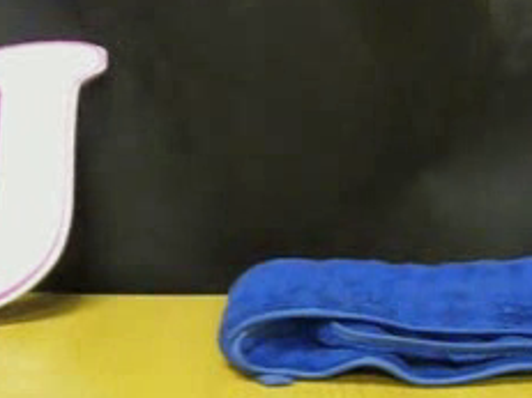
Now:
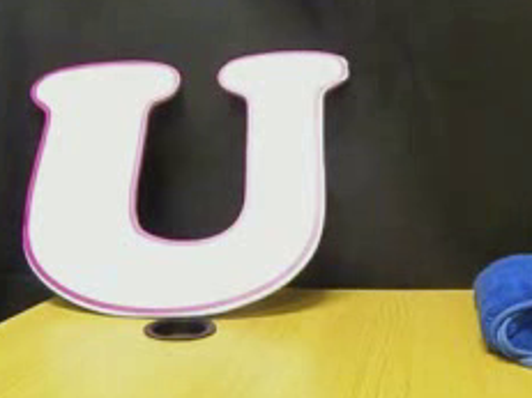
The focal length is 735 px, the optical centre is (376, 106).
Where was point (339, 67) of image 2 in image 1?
[97, 58]
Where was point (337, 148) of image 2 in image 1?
[90, 144]
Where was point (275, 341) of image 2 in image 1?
[19, 351]
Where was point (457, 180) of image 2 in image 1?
[213, 179]
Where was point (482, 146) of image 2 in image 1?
[239, 142]
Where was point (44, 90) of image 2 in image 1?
out of view
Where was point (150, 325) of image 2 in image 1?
out of view
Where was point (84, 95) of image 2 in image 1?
out of view
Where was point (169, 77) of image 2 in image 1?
out of view
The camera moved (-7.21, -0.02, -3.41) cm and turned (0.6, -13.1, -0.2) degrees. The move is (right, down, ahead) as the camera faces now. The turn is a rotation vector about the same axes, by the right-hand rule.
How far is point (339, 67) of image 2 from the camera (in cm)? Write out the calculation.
Match in image 1: (97, 58)
Lens distortion: too large to triangulate
Depth by eye ≈ 70.4 cm
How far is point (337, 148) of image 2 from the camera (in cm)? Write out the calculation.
Match in image 1: (90, 144)
Lens distortion: too large to triangulate
Depth by eye ≈ 69.6 cm
